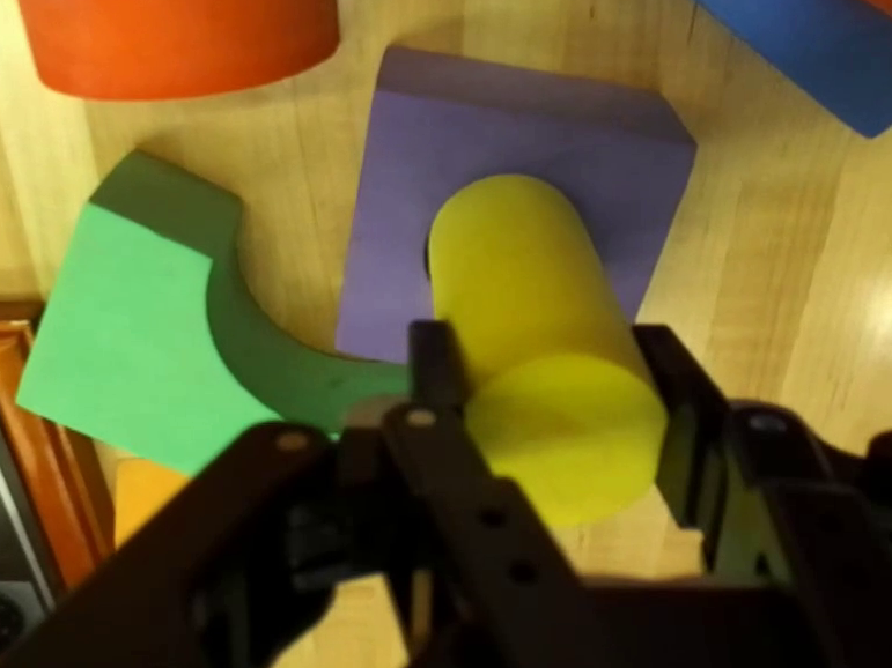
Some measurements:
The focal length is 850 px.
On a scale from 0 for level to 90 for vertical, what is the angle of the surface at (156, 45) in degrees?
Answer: 5 degrees.
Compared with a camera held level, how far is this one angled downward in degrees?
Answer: 55 degrees.
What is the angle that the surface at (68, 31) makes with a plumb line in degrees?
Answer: 68 degrees.
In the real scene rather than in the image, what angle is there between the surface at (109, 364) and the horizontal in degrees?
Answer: 3 degrees.
